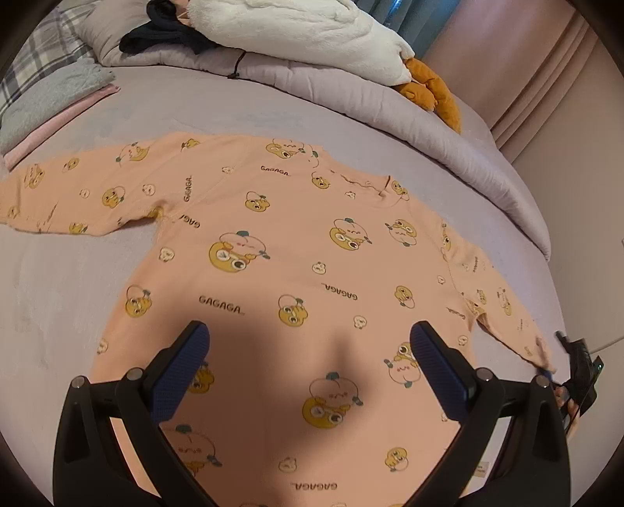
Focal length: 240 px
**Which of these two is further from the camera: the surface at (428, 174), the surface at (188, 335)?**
My answer is the surface at (428, 174).

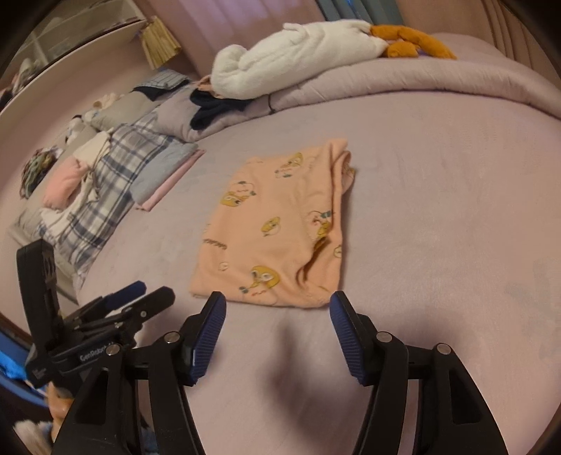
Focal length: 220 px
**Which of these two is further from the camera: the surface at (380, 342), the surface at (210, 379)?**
My answer is the surface at (210, 379).

